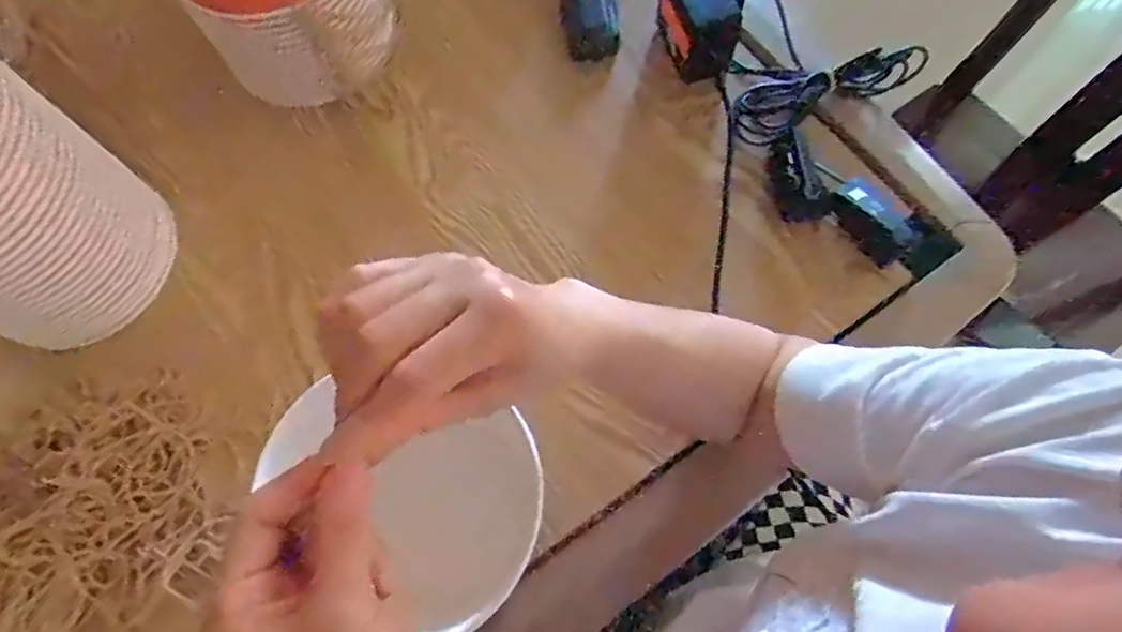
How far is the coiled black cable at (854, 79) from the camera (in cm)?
58.7
